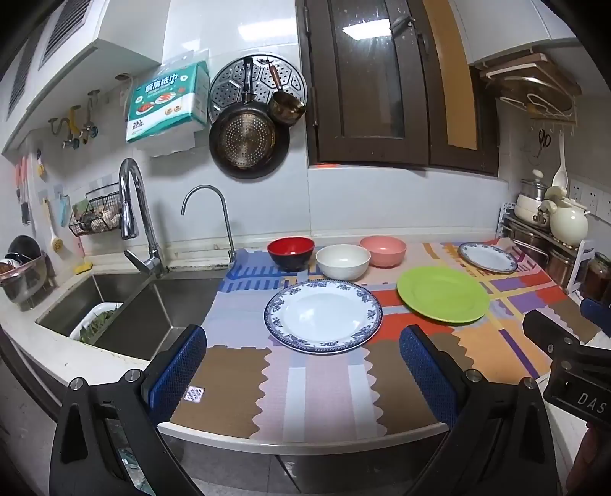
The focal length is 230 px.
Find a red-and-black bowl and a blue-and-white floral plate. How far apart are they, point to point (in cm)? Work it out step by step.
Red-and-black bowl: pixel (293, 257), depth: about 54.8 cm
Blue-and-white floral plate: pixel (325, 316), depth: about 42.9 cm
Offset in the image plane: about 12.8 cm
Depth offset = 54.8 - 42.9 = 11.9 cm
Distance = sqrt(offset in the image plane^2 + depth offset^2) = sqrt(12.8^2 + 11.9^2) = 17.5 cm
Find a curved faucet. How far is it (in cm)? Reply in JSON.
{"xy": [202, 186], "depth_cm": 51.7}
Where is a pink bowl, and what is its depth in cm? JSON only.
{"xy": [382, 245], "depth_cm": 64.2}
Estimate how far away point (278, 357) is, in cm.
34.5
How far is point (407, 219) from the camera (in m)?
0.685
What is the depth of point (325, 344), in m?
0.355
